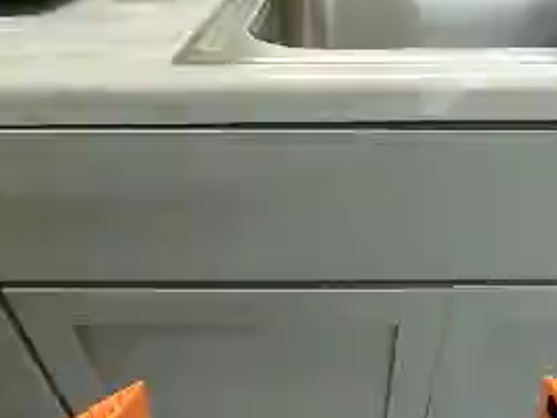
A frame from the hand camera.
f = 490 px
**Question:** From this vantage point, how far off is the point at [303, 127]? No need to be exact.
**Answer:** 39 centimeters

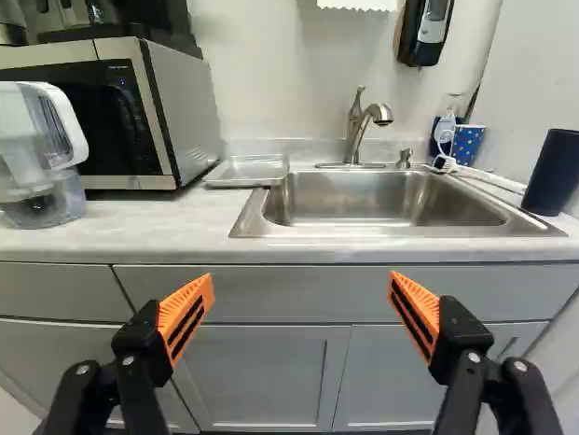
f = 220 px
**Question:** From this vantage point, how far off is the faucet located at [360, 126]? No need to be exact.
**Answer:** 71 centimeters

